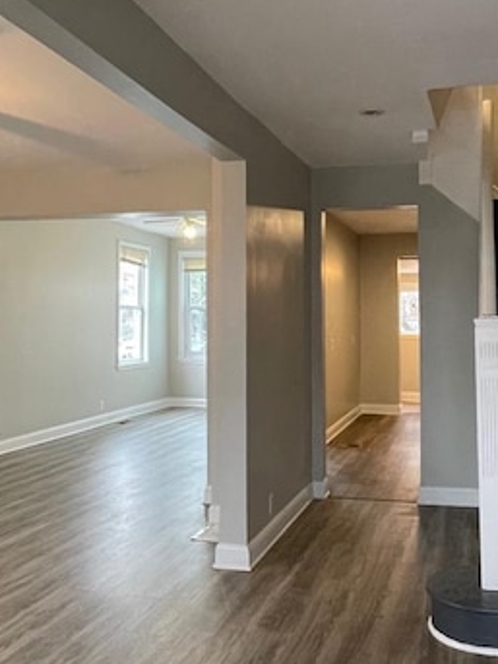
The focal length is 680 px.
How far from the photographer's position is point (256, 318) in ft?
12.5

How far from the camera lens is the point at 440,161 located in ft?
15.3

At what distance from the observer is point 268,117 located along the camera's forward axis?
12.1 feet

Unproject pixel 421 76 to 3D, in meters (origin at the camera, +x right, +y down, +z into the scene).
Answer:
(0.80, -1.18, 2.96)

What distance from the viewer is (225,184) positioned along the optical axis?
12.0ft

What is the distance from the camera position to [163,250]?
34.2ft

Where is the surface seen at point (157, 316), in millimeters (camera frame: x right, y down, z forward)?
(-1287, -280, 10391)

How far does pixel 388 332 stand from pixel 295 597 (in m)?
6.25

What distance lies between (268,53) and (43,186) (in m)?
3.48

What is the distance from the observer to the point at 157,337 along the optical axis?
10.4m

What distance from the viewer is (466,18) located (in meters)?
2.33

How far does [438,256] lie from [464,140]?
845mm

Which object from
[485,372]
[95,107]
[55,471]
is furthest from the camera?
[55,471]

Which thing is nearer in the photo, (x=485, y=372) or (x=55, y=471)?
(x=485, y=372)

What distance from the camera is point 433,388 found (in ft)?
15.7

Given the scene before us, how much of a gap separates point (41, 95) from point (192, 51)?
4.29ft

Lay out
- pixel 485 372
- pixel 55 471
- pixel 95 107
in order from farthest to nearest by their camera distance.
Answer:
pixel 55 471 > pixel 95 107 > pixel 485 372

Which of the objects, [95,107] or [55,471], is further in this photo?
[55,471]

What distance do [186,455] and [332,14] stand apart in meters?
5.18

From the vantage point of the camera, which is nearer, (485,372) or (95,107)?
(485,372)

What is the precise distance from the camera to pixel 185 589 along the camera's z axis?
3447mm

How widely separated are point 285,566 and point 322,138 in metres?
2.51

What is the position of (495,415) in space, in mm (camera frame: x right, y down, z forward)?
(1075, 350, 2823)
